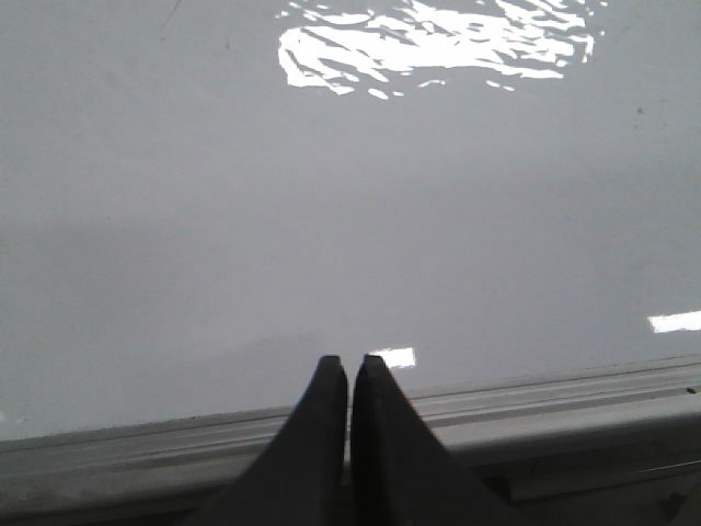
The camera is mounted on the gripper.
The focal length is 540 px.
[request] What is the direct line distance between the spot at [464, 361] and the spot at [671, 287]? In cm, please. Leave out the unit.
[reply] 8.3
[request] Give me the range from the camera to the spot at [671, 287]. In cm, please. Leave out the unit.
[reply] 19.4
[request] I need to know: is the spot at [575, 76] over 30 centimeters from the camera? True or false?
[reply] false
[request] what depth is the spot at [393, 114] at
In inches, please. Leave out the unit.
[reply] 7.4
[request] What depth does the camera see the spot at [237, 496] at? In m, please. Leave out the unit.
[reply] 0.065
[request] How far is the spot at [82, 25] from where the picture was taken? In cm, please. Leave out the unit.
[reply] 16.8
